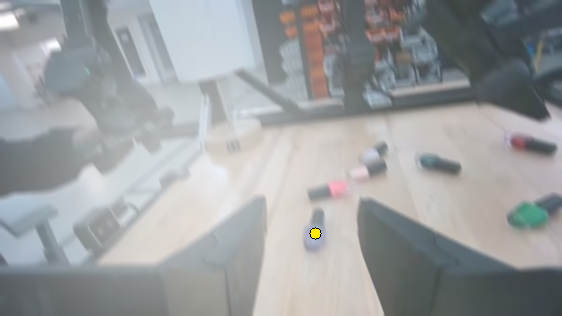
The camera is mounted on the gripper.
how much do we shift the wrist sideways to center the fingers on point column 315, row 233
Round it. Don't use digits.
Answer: Right one inch
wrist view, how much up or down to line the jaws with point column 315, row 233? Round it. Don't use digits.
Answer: Down six inches
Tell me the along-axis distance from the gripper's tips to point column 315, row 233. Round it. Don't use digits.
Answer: Seven inches
